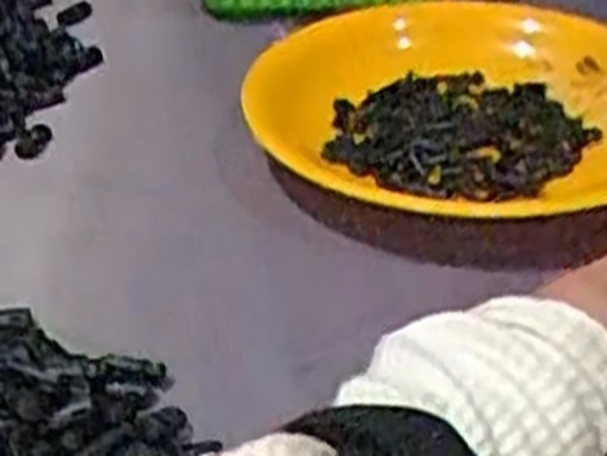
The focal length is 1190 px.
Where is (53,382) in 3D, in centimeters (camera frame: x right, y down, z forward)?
(-10.3, 6.3, 48.3)

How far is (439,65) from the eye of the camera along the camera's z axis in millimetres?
757

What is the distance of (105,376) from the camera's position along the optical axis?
19.99 inches

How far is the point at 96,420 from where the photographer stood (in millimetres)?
476

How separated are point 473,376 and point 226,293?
29.8 centimetres

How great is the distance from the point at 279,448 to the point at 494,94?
53.2 cm

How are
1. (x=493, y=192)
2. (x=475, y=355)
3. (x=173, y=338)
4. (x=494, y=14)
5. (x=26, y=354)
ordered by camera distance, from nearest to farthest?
(x=475, y=355)
(x=26, y=354)
(x=173, y=338)
(x=493, y=192)
(x=494, y=14)

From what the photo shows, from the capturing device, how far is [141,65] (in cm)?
80.1

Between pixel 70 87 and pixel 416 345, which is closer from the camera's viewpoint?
pixel 416 345

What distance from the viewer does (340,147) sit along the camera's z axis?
689mm

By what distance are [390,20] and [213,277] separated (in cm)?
24.9

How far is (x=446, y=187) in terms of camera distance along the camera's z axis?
25.58 inches

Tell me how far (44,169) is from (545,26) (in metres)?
0.315

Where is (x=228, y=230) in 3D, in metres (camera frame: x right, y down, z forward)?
(-0.039, 0.001, 0.620)

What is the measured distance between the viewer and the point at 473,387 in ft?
0.982

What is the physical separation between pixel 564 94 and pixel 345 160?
0.498ft

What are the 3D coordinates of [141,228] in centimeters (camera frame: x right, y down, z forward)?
(-8.7, 0.0, 63.8)

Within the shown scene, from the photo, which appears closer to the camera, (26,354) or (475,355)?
(475,355)

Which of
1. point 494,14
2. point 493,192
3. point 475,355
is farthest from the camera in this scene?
point 494,14

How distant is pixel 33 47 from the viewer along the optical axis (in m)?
0.762

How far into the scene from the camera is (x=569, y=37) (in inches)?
29.16

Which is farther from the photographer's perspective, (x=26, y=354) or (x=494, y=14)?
(x=494, y=14)
